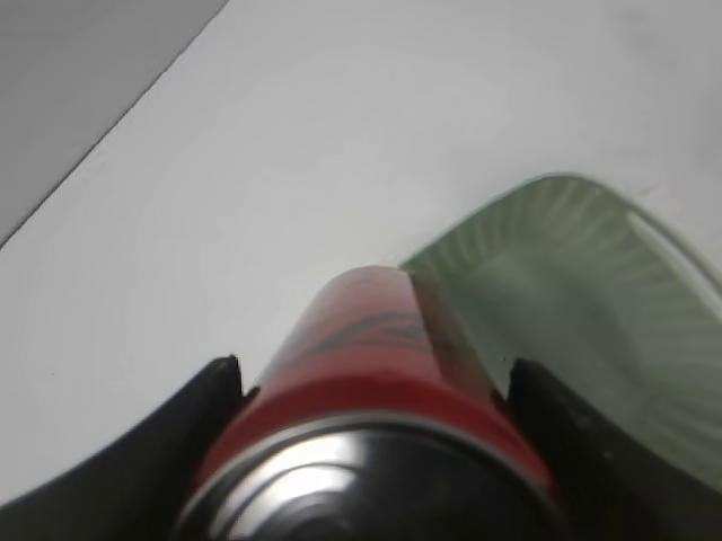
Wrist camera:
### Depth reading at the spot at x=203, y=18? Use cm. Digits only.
36.9

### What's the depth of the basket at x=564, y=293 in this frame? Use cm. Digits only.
31.4

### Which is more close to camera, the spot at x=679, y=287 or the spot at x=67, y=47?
spot at x=679, y=287

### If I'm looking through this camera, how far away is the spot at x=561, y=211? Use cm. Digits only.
31.7

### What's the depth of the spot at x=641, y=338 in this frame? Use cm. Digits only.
30.6

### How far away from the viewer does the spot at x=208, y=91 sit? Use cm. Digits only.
36.2

